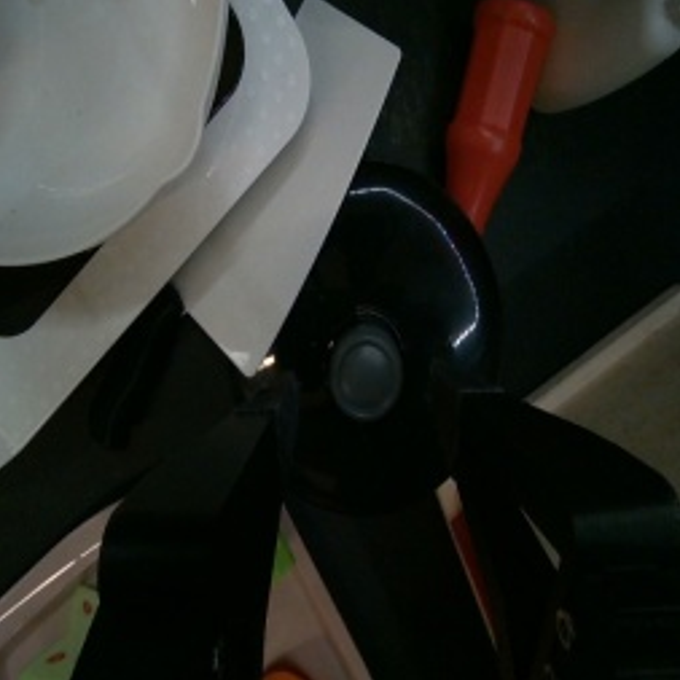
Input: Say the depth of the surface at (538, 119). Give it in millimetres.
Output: Close to 211 mm.
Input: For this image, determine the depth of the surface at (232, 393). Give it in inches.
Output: It's about 7.9 in away.
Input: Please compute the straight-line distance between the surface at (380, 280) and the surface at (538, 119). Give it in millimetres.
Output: I get 113 mm.
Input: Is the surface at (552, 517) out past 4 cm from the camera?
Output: Yes.
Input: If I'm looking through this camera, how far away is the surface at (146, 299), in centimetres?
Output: That's 16.5 cm.
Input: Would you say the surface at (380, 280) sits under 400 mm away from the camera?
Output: Yes.
